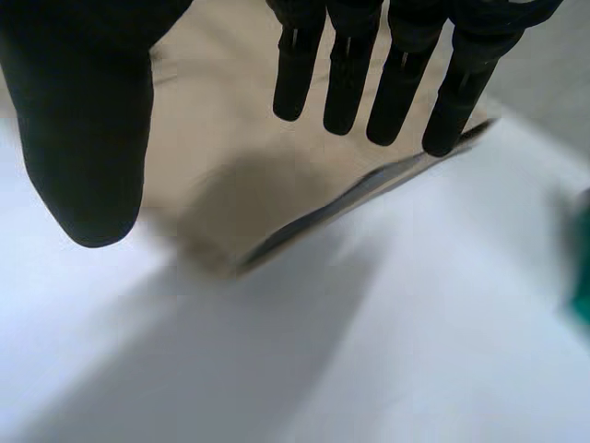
the point at <70, 297> distance from lens - 5.9 inches
distance from the point at <405, 218> to the point at <197, 221> - 6.0 inches
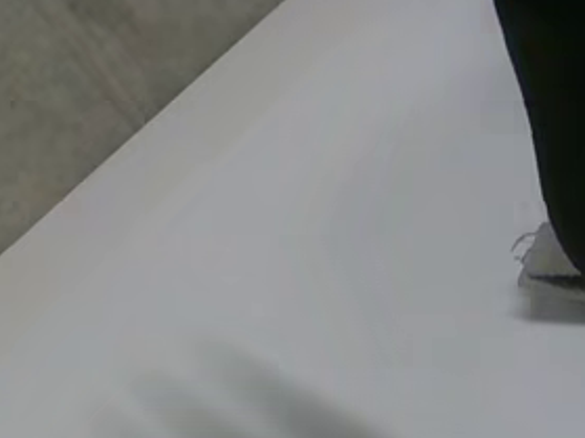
the point at <349, 177> distance from lens - 16.6 inches
distance from the point at <382, 415> to the point at <359, 189> - 5.7 inches
